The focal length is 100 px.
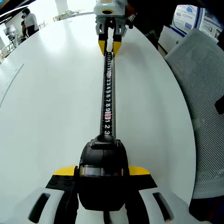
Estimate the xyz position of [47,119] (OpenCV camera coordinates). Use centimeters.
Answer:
(-12.8, 1.3, 16.8)

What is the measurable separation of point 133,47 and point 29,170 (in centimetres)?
46.5

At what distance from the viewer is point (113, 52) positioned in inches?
9.73

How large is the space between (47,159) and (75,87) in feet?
0.53

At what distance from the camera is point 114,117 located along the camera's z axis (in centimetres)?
17.4

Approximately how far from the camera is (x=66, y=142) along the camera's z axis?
0.495 ft

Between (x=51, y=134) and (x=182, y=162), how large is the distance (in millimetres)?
259

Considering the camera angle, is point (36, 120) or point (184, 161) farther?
point (36, 120)

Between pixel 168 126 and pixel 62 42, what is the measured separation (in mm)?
529

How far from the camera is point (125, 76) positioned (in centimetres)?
22.4

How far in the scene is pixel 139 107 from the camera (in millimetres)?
187

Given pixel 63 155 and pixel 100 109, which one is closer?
pixel 63 155

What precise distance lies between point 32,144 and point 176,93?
0.35m

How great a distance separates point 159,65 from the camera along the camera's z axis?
0.851 feet

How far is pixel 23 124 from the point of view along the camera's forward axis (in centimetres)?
15.9

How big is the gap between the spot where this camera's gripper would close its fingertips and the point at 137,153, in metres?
0.06

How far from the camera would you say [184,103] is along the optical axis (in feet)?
0.66

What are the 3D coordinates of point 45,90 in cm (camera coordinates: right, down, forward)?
(-16.1, -5.5, 20.1)

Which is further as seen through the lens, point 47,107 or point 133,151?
point 47,107

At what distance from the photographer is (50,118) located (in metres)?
0.17

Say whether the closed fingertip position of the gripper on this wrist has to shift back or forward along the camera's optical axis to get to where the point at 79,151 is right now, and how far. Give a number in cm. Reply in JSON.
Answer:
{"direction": "forward", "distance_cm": 3.5}

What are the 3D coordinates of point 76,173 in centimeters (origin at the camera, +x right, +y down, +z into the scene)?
(-3.5, 6.1, 8.0)

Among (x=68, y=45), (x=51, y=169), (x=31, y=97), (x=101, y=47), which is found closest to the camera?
(x=51, y=169)

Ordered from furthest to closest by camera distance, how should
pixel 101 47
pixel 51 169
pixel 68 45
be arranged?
pixel 68 45, pixel 101 47, pixel 51 169

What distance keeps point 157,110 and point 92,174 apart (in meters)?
0.17

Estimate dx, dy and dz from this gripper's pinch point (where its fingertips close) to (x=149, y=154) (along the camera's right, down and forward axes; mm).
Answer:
(67, 5, 36)

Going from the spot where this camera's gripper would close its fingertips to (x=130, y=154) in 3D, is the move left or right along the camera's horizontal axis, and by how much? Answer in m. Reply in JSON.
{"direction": "right", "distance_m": 0.034}
